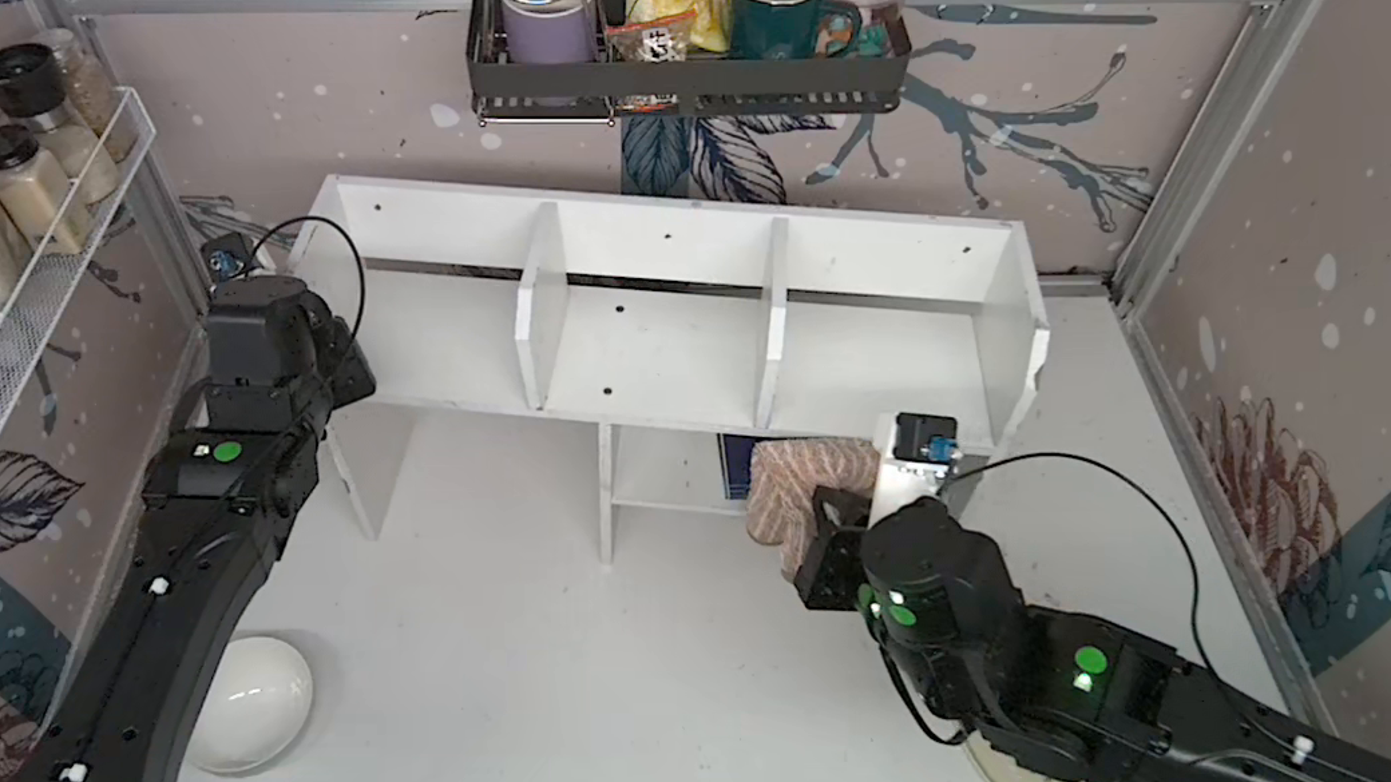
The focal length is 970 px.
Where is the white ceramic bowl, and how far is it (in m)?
(261, 703), 0.878 m
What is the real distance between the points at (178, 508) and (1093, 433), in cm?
96.1
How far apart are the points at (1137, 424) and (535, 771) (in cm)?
77.4
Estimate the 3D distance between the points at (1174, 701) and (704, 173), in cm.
81.7
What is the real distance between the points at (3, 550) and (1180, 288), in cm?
131.2
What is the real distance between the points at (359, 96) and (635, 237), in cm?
44.0
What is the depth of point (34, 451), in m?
0.935
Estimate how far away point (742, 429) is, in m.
0.797
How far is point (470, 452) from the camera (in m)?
1.100
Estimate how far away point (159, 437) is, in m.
1.157
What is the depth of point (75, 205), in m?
0.814
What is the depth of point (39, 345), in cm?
75.9
